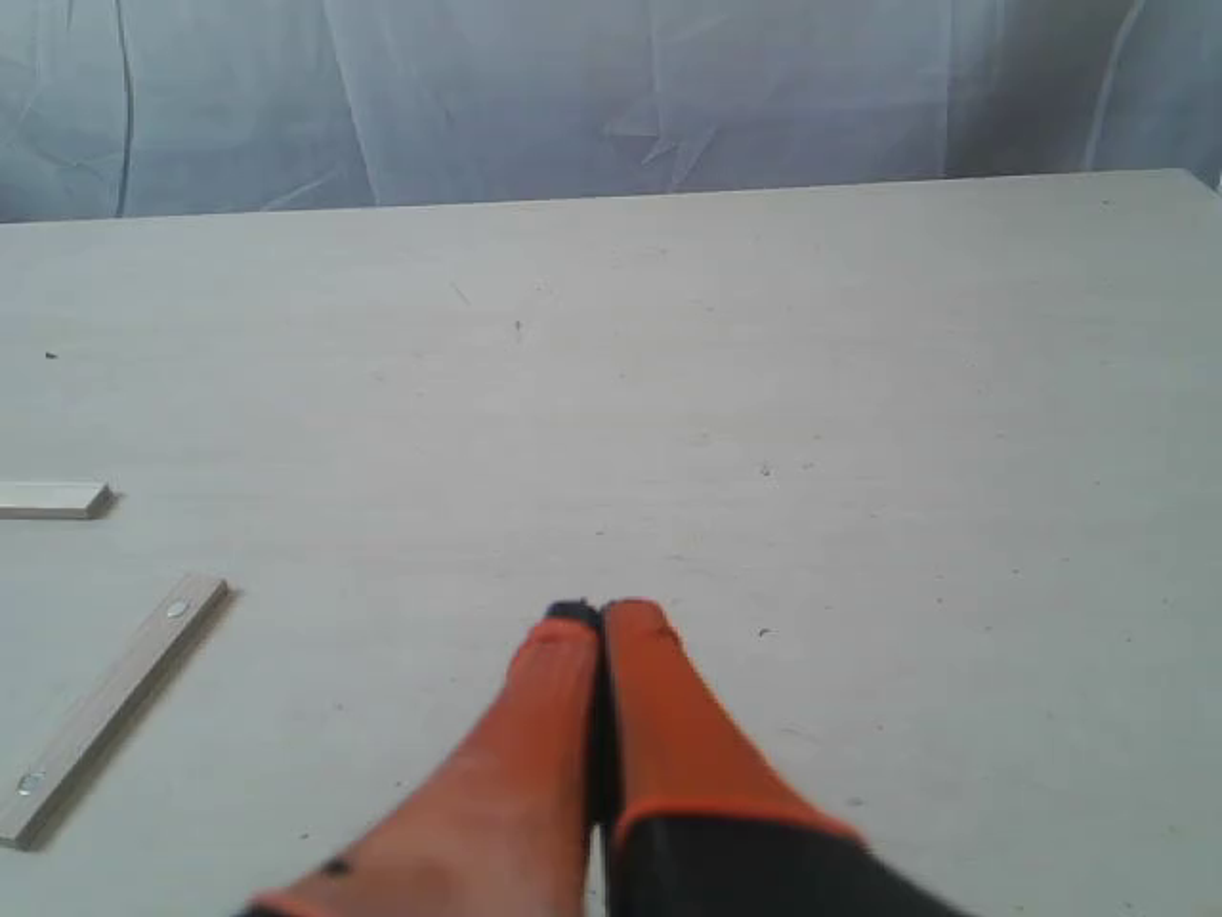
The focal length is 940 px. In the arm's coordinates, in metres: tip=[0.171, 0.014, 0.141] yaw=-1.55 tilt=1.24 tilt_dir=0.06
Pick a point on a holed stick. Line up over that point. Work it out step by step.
Holed stick: pixel (113, 705)
Going straight down, the gripper lands: below the image
Offset right in the image: about -0.186 m
Offset up in the image: about 0.119 m
Image right, in the arm's axes = (cos(yaw), sin(yaw)) = (cos(-1.55), sin(-1.55)) = (0.021, -1.000)
Image up, in the arm's axes = (-sin(yaw), cos(yaw)) = (1.000, 0.021)
Move = offset right * image right + offset up * image up = -0.186 * (0.021, -1.000) + 0.119 * (1.000, 0.021) = (0.115, 0.188) m
Target = tip + move = (0.171, 0.014) + (0.115, 0.188) = (0.286, 0.202) m
Length of the move = sqrt(0.115^2 + 0.188^2) = 0.220 m
Lined up before moving (within 0.02 m)? 0.220 >= 0.02, so no
